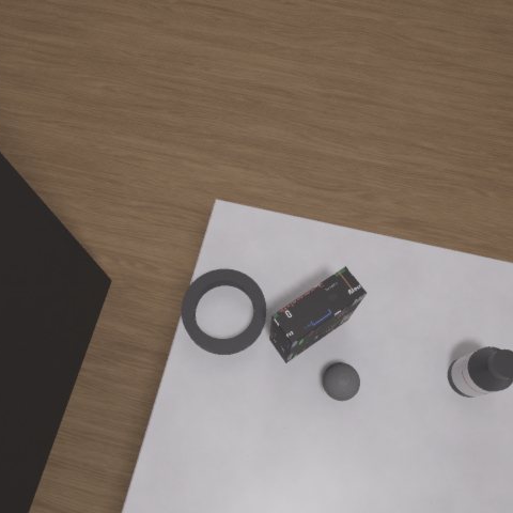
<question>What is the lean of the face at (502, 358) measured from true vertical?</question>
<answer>around 90°</answer>
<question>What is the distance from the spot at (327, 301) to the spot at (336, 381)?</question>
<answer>around 11 cm</answer>
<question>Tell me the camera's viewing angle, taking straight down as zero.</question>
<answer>around 21°</answer>
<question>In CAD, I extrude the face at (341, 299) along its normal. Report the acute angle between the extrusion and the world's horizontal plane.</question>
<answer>around 90°</answer>
